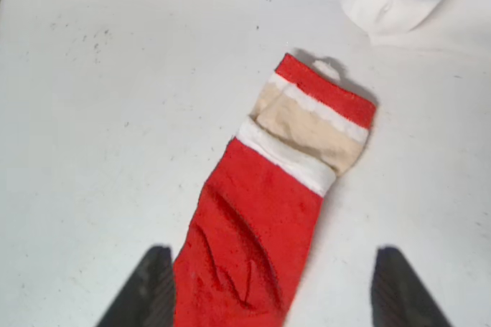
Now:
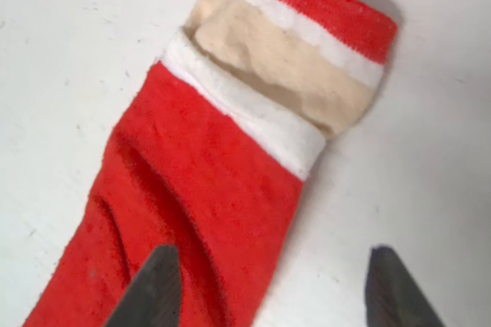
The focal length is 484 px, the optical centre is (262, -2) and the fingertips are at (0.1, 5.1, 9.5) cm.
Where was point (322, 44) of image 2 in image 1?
[332, 119]
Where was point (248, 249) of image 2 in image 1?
[290, 248]
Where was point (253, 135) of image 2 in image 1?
[293, 174]
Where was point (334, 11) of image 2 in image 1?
[339, 99]
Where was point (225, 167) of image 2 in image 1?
[276, 198]
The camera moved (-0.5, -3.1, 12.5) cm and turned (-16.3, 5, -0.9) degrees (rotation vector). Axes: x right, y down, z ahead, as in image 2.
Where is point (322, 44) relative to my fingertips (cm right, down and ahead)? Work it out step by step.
Same point in image 1: (332, 119)
Lens distortion: small, but non-square pixels can throw off triangulation
Depth by eye ≈ 16.3 cm
Right of the camera ≈ 2.0 cm
Down from the camera ≈ 1.4 cm
Offset = (right, down, depth) − fingertips = (2.0, 1.4, 16.3) − (0.1, 5.1, 9.5) = (1.9, -3.7, 6.8) cm
If I closed now, would that point be between the fingertips? no
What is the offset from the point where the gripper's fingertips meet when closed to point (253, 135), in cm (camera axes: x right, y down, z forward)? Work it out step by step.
Same point in image 1: (293, 174)
Lens distortion: small, but non-square pixels can throw off triangulation
Depth by eye ≈ 16.3 cm
Right of the camera ≈ -0.3 cm
Down from the camera ≈ 4.3 cm
Offset = (right, down, depth) − fingertips = (-0.3, 4.3, 16.3) − (0.1, 5.1, 9.5) = (-0.4, -0.8, 6.8) cm
If I closed now, would that point be between the fingertips? no
